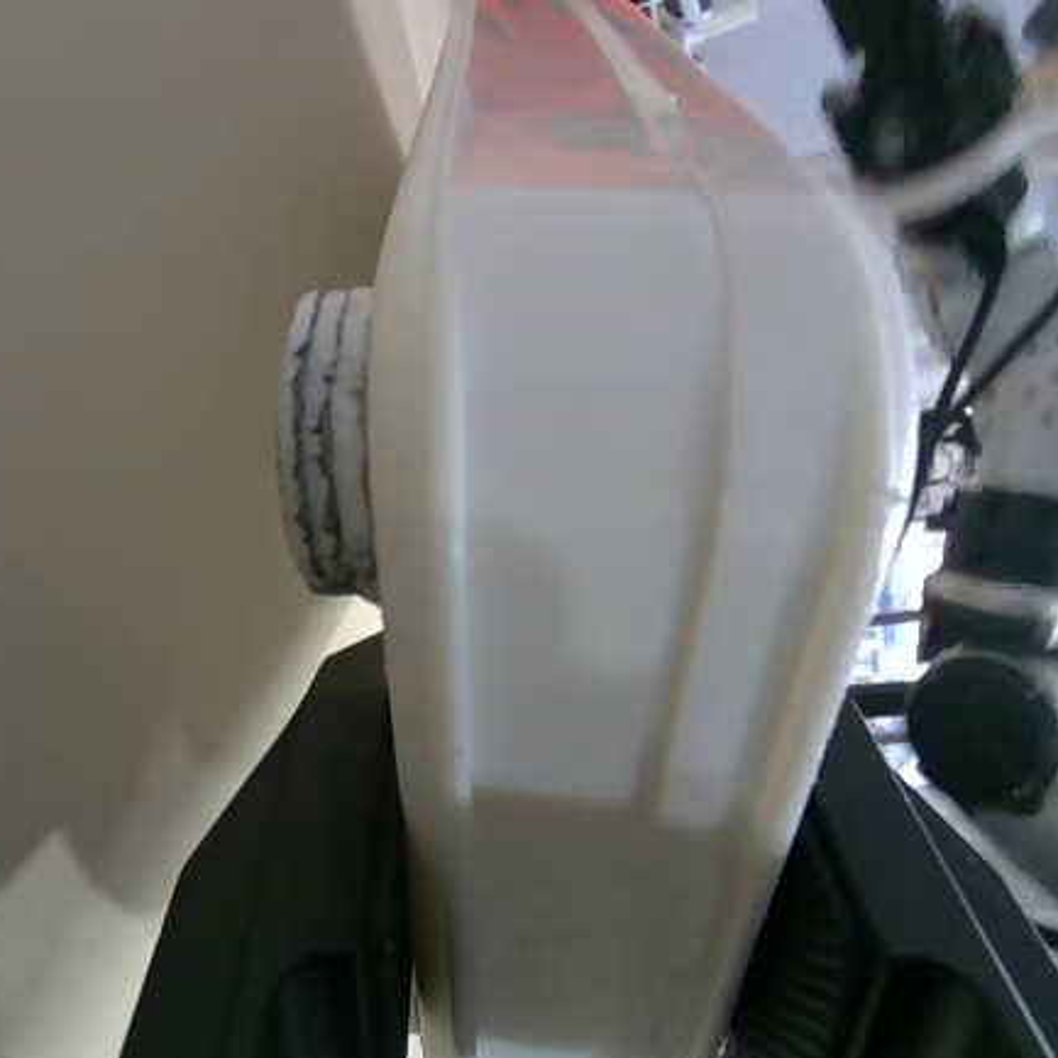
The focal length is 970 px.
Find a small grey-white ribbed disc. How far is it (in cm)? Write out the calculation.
Position in the image: (333, 441)
Edge pixels: (323, 292), (328, 595)
Size in pixels = √((328 - 323)² + (595 - 292)²) = 303 px
Physical size ≈ 2.0 cm
Depth = focal length · physical size / size in pixels = 970 · 2.0 / 303 = 6.4 cm
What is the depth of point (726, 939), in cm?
6.3
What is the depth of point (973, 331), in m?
0.323
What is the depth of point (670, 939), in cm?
6.3
